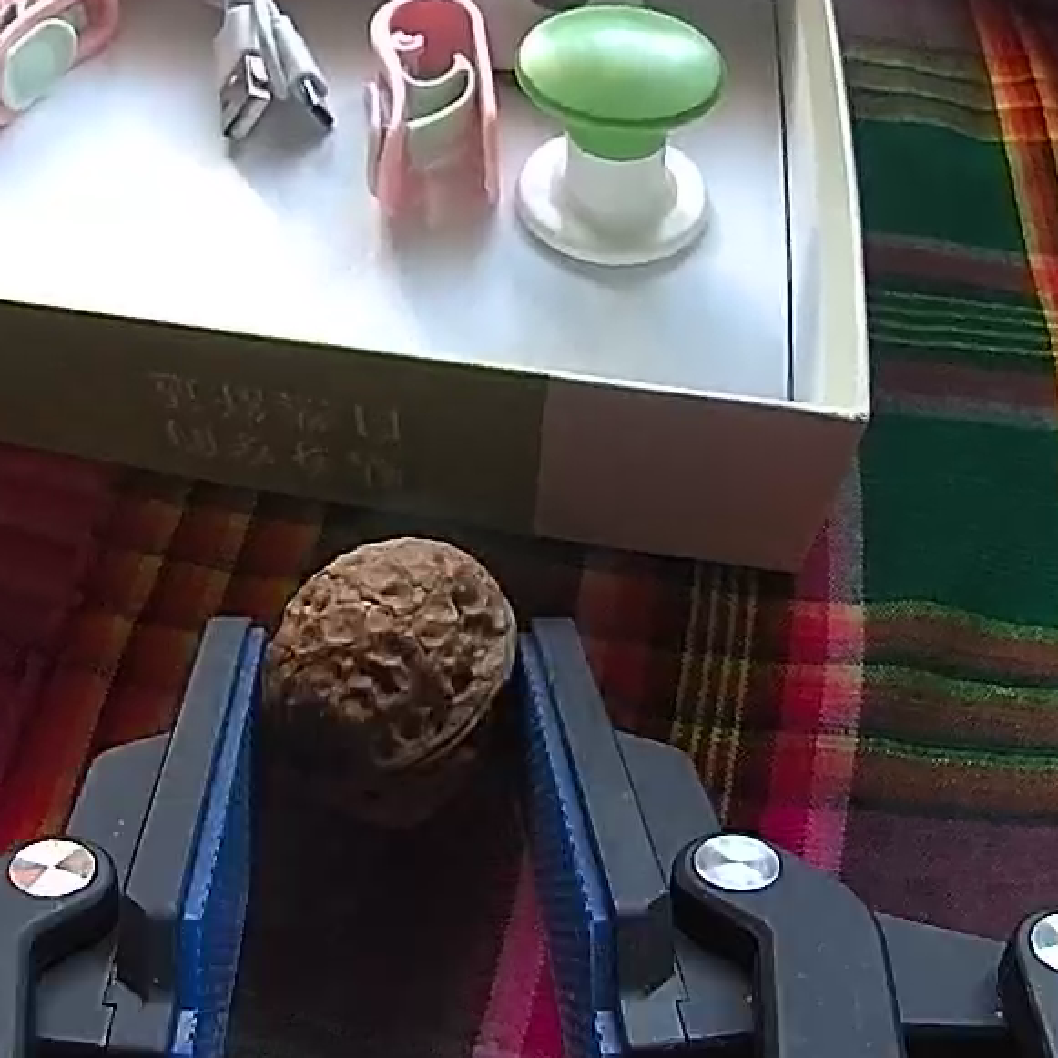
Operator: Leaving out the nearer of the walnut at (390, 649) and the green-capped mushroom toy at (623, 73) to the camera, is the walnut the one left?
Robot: no
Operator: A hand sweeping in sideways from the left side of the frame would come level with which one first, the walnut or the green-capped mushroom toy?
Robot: the walnut
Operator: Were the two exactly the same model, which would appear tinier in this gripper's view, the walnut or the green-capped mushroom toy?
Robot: the green-capped mushroom toy
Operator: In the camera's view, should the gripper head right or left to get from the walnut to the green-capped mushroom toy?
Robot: right
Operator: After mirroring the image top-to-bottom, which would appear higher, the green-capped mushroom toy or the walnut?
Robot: the walnut
